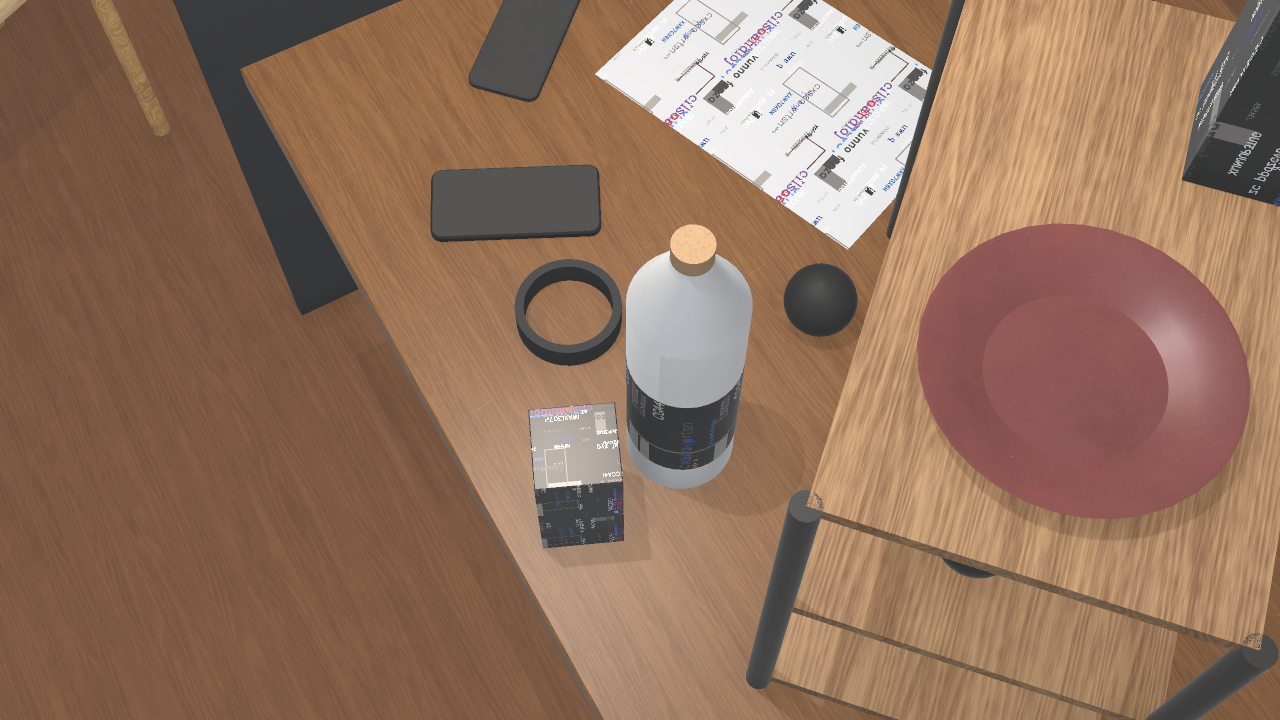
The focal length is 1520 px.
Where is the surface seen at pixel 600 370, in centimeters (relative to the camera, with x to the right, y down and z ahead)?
(-3.4, 0.9, 128.6)

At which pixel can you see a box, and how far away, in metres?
(577, 474), 1.108 metres

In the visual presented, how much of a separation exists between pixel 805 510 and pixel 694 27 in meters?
0.729

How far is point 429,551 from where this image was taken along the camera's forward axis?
2151 mm

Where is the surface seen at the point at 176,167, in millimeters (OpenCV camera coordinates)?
(-748, -311, 2445)

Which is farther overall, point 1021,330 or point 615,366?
point 615,366

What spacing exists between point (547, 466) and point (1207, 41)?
21.23 inches

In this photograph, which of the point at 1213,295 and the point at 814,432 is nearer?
the point at 1213,295

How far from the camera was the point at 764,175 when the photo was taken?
1376mm

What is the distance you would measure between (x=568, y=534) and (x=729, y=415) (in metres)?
0.162

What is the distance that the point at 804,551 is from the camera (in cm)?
88.8

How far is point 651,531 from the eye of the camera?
1.221 meters

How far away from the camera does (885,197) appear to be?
1.366 m

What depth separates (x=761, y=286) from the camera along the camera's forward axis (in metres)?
1.324

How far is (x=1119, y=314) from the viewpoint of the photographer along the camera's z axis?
900 mm

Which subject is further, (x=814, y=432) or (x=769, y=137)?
(x=769, y=137)

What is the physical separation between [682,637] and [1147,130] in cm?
51.2

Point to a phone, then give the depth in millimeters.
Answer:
[515,203], 1352 millimeters

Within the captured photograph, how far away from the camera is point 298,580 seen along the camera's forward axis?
6.992 feet
